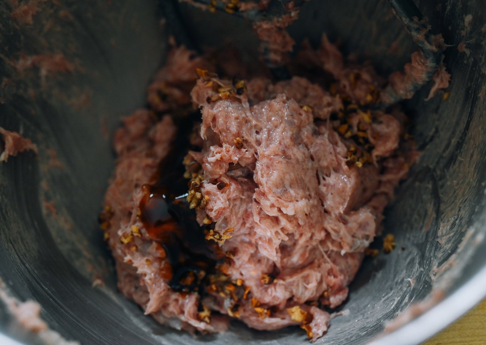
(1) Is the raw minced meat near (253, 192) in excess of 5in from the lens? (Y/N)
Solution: Y
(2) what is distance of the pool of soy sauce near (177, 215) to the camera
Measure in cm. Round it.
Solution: 27cm from the camera.
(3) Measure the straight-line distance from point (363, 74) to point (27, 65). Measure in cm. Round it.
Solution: Straight line: 16cm.
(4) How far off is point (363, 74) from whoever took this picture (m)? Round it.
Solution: It's roughly 0.30m from the lens.
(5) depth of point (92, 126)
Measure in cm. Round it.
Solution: Estimated at 33cm.
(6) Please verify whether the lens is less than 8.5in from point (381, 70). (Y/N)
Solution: N
